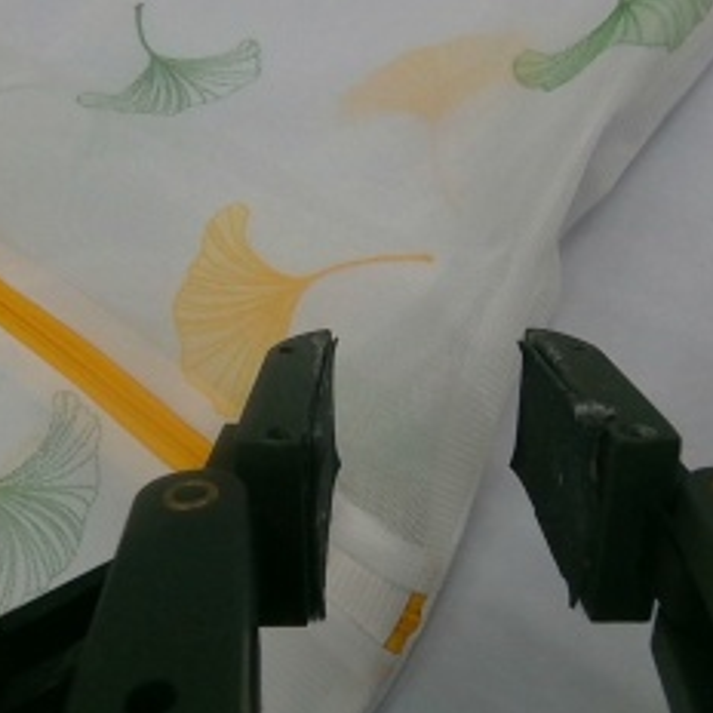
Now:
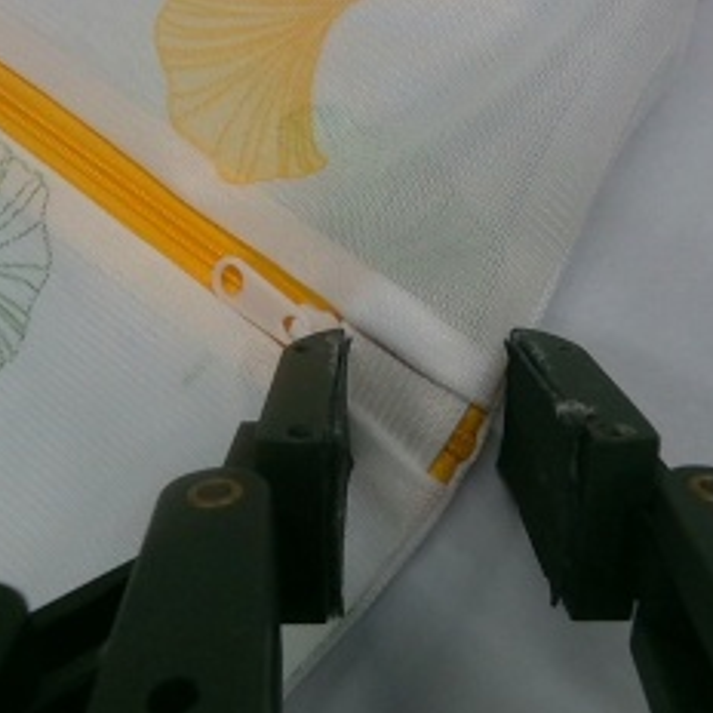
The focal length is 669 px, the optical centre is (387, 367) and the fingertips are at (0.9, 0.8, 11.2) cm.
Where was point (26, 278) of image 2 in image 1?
[84, 496]
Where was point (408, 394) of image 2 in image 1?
[366, 589]
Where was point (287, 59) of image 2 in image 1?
[267, 324]
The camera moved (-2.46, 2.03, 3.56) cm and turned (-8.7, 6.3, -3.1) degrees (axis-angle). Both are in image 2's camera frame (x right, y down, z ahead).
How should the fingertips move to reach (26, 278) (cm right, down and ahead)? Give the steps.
In image 1: (84, 496)
Lens distortion: small
Without the rotation = (84, 496) rotated by (8.7, -6.3, 3.1) degrees = (-8, 378)
Shift in y = 378 − 278 = 100 px
Pixels from centre = 378 − 367 = 11 px
Depth = (focal length × move down − pixels from centre × move ahead) / shift = (669 × 2.03 − 11 × 3.56) / 100 = (1358.07 − 39.16) / 100 = 1318.91 / 100 = 13.2 cm
Right of the camera = (x − centre x) × depth / focal length = (26 − 387) × 13.2 / 669 = -7.1 cm
Down from the camera = (y − centre y) × depth / focal length = (278 − 367) × 13.2 / 669 = -1.8 cm
From the fingertips = (right, down, depth) − fingertips = (-7.1, -1.8, 13.2) − (0.9, 0.8, 11.2) = (-8.0, -2.6, 2.0) cm
Between the fingers? no
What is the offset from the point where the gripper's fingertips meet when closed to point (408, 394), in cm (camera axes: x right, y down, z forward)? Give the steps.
In image 1: (366, 589)
Lens distortion: small
Without the rotation = (366, 589) rotated by (8.7, -6.3, 3.1) degrees = (285, 479)
Shift in x = 285 − 408 = -123 px
Pixels from centre = 285 − 387 = -102 px
Depth = (focal length × move right − pixels from centre × move ahead) / shift = (669 × (-2.46) − (-102) × 3.56) / (-123) = (-1645.74 − (-363.12)) / (-123) = -1282.62 / (-123) = 10.4 cm
Right of the camera = (x − centre x) × depth / focal length = (408 − 387) × 10.4 / 669 = 0.3 cm
Down from the camera = (y − centre y) × depth / focal length = (394 − 367) × 10.4 / 669 = 0.4 cm
From the fingertips = (right, down, depth) − fingertips = (0.3, 0.4, 10.4) − (0.9, 0.8, 11.2) = (-0.6, -0.4, -0.8) cm
Between the fingers? yes
